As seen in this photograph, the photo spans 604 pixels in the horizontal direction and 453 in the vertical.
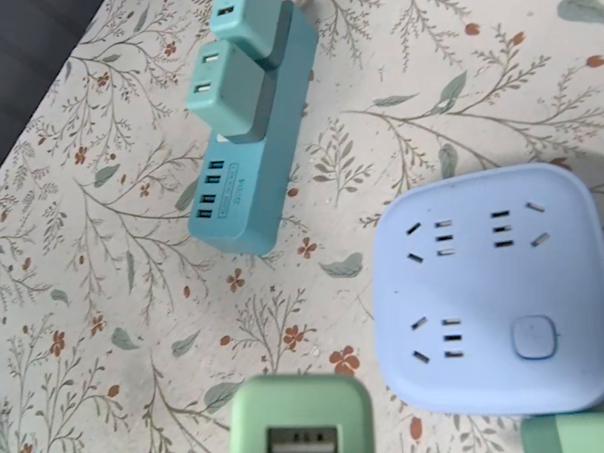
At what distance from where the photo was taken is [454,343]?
212 mm

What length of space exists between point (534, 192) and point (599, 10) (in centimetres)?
11.0

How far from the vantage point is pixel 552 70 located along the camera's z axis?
0.835 feet

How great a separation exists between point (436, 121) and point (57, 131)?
39.3 centimetres

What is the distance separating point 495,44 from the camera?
0.276 metres

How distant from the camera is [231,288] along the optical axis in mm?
325

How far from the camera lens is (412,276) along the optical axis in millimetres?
231

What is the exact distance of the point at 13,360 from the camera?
1.399 feet

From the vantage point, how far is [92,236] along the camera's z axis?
16.53 inches

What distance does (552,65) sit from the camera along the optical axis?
0.255 meters

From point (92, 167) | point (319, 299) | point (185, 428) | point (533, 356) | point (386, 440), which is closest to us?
point (533, 356)

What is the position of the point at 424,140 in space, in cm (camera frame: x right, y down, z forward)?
(6.9, -4.6, 28.1)

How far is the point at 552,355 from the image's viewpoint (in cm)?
19.2

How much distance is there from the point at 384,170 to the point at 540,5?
119 millimetres

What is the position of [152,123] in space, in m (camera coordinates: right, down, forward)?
(-0.127, -0.082, 0.422)

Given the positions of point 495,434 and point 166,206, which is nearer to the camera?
point 495,434

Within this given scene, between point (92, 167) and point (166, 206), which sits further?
point (92, 167)

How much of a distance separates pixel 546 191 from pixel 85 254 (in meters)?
0.354

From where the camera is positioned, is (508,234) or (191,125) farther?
(191,125)

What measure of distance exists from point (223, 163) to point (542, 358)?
0.209 metres

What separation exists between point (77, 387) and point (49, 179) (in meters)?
0.205

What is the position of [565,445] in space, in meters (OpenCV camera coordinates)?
(0.097, 0.076, 0.184)

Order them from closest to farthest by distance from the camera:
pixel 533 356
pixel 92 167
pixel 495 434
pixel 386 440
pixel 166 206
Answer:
pixel 533 356 < pixel 495 434 < pixel 386 440 < pixel 166 206 < pixel 92 167
